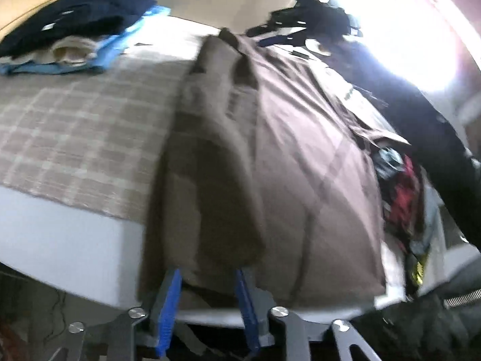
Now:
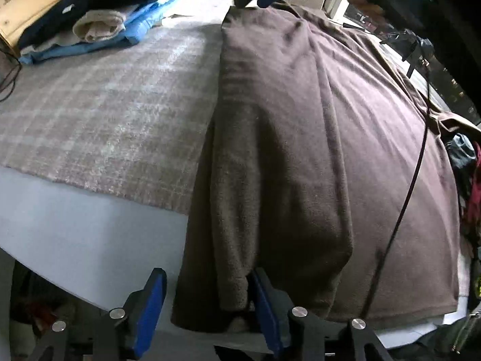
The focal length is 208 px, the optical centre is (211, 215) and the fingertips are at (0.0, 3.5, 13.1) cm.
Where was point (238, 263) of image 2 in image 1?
[183, 262]
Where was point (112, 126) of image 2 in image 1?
[84, 151]
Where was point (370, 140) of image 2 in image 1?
[288, 162]
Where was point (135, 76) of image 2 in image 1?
[103, 107]
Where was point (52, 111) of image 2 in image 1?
[28, 130]
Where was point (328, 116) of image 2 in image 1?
[253, 145]
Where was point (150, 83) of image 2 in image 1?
[115, 114]
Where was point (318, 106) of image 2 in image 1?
[247, 136]
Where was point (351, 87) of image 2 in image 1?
[280, 117]
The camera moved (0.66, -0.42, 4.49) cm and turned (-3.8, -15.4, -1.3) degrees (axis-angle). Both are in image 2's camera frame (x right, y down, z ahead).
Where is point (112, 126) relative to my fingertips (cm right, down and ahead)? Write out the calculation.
In image 1: (84, 151)
Lens distortion: too large to triangulate
Depth by eye ≈ 13.7 cm
Right of the camera ≈ -7.6 cm
Down from the camera ≈ -6.8 cm
From the fingertips = (right, down, depth) − fingertips = (-7.6, -6.8, 13.7) − (0.0, 3.5, 13.1) = (-7.6, -10.3, 0.6) cm
Is that point where the fingertips would close? no
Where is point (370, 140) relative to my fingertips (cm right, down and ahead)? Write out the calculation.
In image 1: (288, 162)
Lens distortion: too large to triangulate
Depth by eye ≈ 14.9 cm
Right of the camera ≈ 15.6 cm
Down from the camera ≈ -7.3 cm
From the fingertips = (right, down, depth) − fingertips = (15.6, -7.3, 14.9) − (0.0, 3.5, 13.1) = (15.6, -10.8, 1.8) cm
Is that point where the fingertips would close? no
